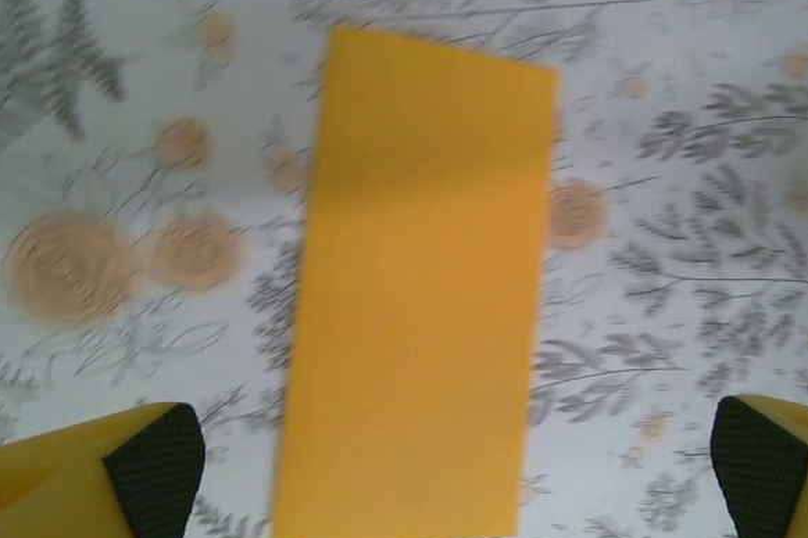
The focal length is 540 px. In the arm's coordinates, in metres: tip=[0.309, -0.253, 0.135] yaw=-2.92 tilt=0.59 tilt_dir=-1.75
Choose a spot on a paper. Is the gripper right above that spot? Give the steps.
Paper: at (404, 431)
Spot straight below the gripper: (375, 341)
Offset right in the picture ~ 0.011 m
Offset up in the picture ~ -0.035 m
Picture right, in the arm's axes = (cos(yaw), sin(yaw)) = (cos(-2.92), sin(-2.92)) = (-0.976, -0.220)
Picture up, in the arm's axes = (-sin(yaw), cos(yaw)) = (0.220, -0.976)
Move = offset right * picture right + offset up * picture up = 0.011 * (-0.976, -0.220) + (-0.035) * (0.220, -0.976) = (-0.018, 0.032) m
Goal = tip + move = (0.309, -0.253) + (-0.018, 0.032) = (0.291, -0.221) m
Distance to move = sqrt((-0.018)**2 + 0.032**2) = 0.037 m
Lined up (within 0.02 m)? 0.037 >= 0.02, so no
